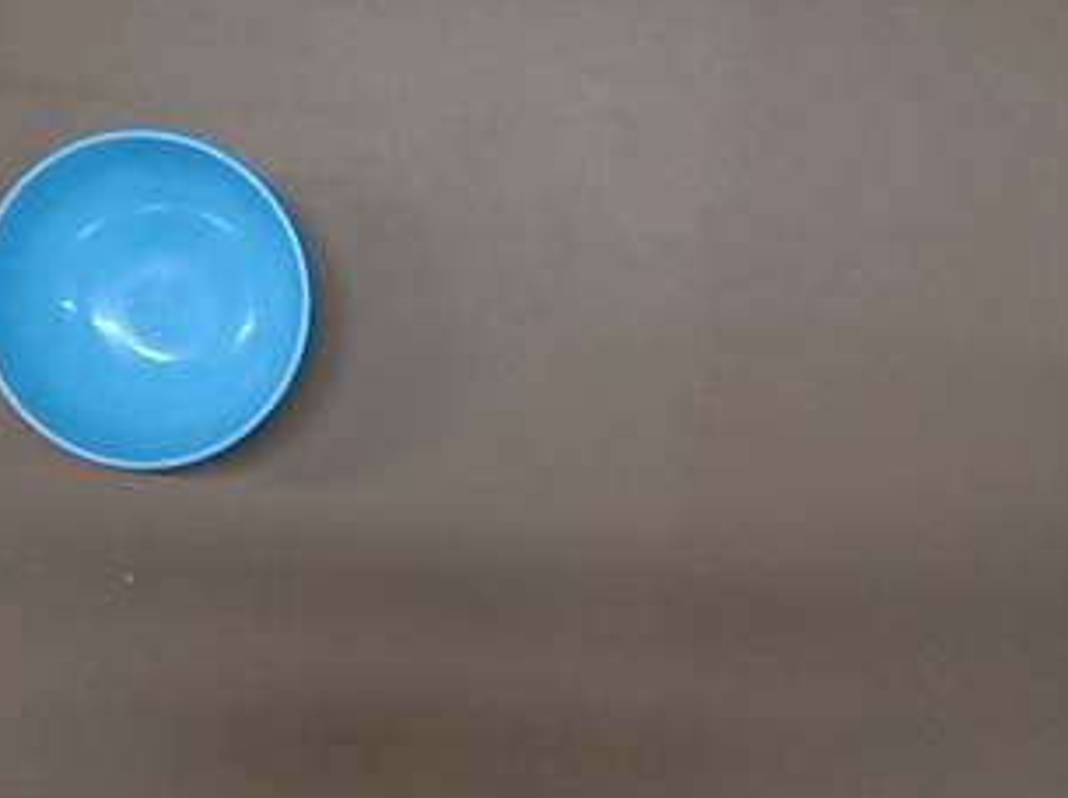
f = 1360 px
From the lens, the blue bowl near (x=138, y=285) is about 57.3 centimeters away.
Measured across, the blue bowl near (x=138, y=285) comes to 13.4 centimeters.
